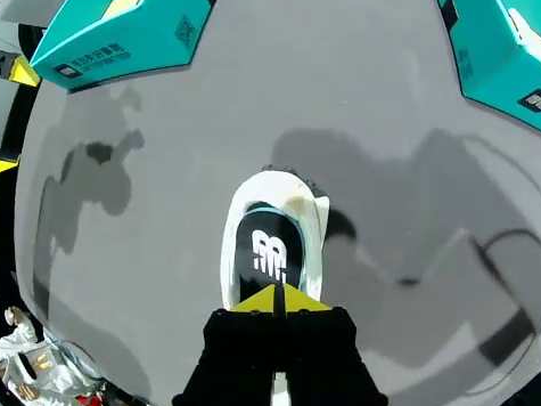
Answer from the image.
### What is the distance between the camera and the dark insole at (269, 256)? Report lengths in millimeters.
198

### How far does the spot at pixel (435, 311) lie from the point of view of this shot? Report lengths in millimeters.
229

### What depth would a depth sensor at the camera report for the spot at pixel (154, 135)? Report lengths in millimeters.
308

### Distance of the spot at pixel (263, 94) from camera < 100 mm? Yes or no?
No.

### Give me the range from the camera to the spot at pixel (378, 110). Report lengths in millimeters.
253

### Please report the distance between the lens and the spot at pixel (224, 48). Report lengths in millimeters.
294

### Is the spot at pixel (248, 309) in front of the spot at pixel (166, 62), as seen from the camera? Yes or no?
Yes.

